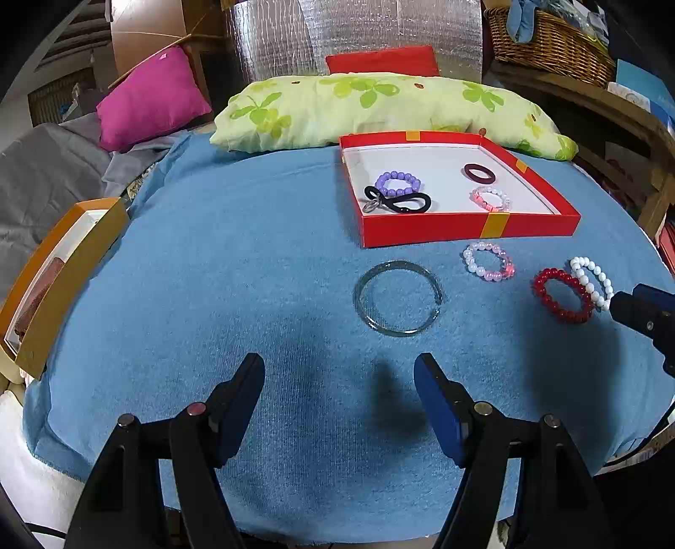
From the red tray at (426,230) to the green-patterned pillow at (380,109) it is 31.3 centimetres.
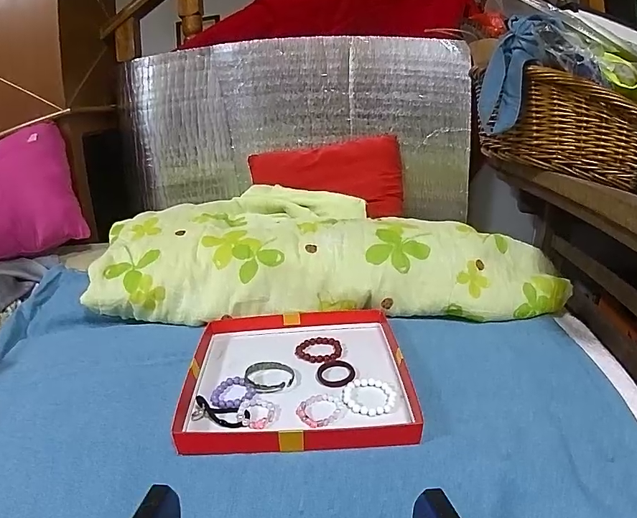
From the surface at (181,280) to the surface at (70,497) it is 40.2 centimetres.
